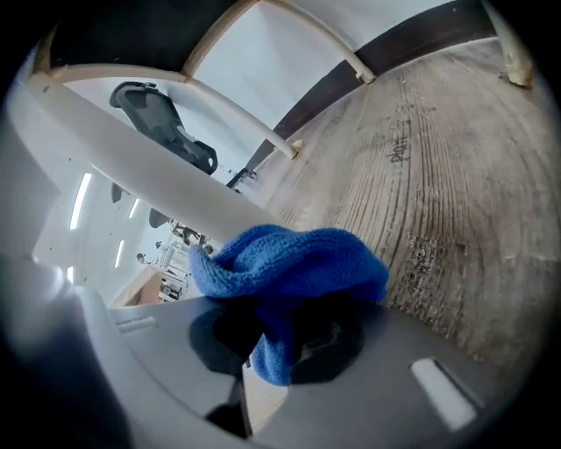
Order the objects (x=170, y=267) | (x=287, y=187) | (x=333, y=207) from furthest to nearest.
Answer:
(x=170, y=267)
(x=287, y=187)
(x=333, y=207)

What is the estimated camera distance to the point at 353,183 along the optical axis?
0.128 m

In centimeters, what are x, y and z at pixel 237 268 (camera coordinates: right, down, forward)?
(-2.6, 2.9, 7.7)

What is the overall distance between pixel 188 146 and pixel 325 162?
77.4 cm

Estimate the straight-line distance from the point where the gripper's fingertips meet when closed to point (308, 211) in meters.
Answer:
0.104

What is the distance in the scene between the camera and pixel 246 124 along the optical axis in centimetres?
29.3

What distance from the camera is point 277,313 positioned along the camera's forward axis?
80 millimetres

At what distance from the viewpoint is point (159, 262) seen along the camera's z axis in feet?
9.641

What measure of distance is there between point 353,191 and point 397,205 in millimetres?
49

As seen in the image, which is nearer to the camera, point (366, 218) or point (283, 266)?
point (283, 266)

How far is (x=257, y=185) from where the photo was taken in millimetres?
600

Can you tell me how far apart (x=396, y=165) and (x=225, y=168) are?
5.453ft

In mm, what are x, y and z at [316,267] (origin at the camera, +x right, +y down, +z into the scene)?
(20, 26, 72)

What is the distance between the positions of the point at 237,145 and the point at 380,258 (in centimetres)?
111.1

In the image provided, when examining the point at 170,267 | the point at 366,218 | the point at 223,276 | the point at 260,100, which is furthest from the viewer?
the point at 170,267

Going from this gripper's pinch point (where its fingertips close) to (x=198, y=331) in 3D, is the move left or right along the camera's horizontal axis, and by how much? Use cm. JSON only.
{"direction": "left", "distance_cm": 3.0}

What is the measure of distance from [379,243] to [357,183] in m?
0.070

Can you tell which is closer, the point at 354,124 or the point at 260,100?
the point at 354,124

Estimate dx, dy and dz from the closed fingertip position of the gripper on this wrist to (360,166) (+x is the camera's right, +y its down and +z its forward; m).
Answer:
(0.097, -0.114, 0.023)

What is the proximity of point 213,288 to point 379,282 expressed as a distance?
0.342 feet

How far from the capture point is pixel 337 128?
22.4 centimetres

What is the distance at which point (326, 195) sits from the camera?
0.157 metres

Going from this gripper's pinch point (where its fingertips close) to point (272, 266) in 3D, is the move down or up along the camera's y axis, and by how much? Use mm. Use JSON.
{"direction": "up", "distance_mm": 30}

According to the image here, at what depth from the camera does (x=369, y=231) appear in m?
0.092

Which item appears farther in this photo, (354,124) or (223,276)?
(354,124)

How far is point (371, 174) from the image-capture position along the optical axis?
11.3 cm

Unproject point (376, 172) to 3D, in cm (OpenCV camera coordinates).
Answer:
(9.3, -4.7, 10.8)
